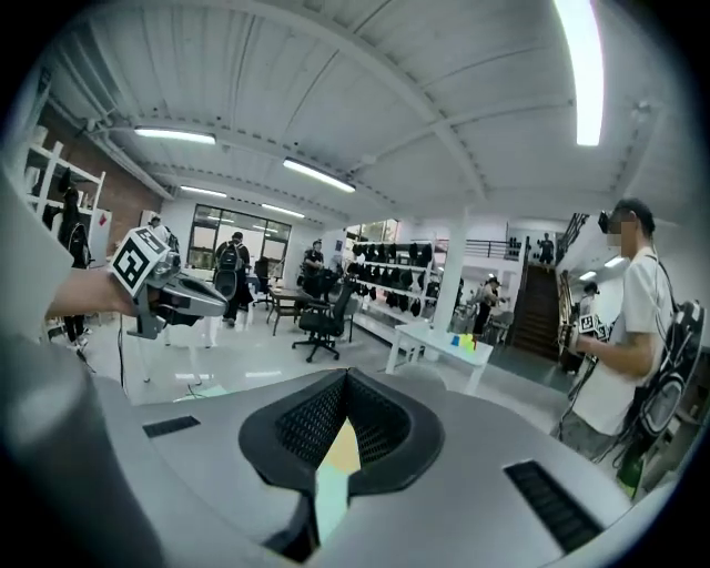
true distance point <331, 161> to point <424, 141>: 1.5 metres
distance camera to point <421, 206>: 3.2 metres
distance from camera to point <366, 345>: 2.8 metres
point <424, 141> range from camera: 1.6 metres
